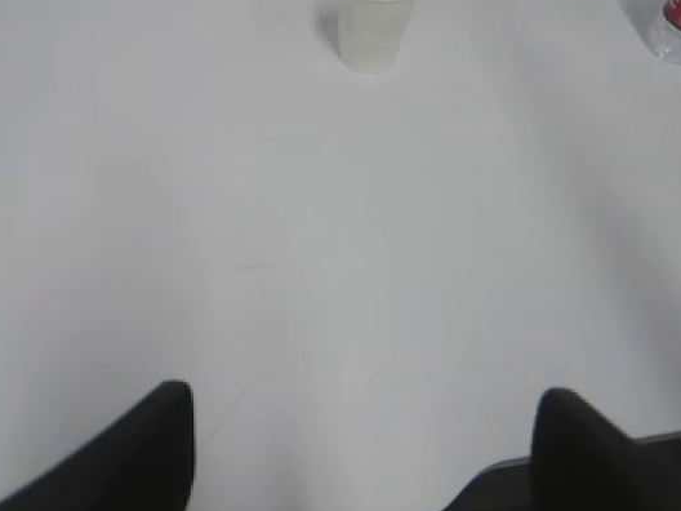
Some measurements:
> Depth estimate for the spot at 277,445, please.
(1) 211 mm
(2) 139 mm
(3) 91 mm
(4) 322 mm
(4) 322 mm
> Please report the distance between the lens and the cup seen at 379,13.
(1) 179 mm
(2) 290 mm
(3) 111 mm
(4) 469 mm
(4) 469 mm
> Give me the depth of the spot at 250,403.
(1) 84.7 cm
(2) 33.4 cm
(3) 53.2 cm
(2) 33.4 cm
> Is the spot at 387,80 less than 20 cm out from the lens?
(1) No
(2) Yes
(1) No
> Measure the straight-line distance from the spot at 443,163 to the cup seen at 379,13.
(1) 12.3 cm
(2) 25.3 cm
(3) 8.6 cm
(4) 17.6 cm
(1) 12.3 cm
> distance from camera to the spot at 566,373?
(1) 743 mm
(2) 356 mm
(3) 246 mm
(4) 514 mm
(2) 356 mm
